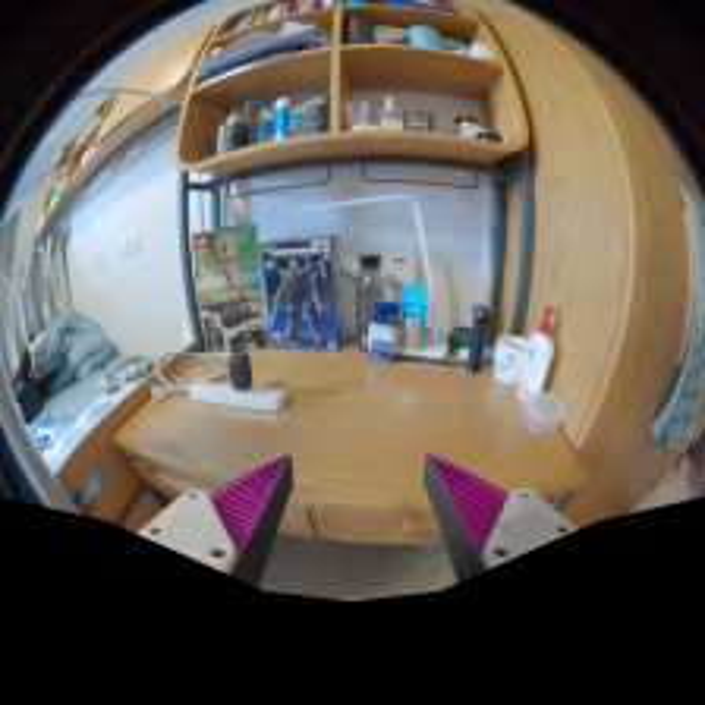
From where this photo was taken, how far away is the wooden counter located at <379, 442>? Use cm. Roughly 43.2 cm.
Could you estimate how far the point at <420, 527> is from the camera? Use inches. The depth is 12.7 in.
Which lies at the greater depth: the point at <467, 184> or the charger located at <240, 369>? The point at <467, 184> is deeper.
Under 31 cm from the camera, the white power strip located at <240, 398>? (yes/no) No
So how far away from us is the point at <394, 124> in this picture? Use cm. Somewhere near 41.9 cm.
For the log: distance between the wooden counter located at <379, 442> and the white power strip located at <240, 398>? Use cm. Around 28.3 cm.
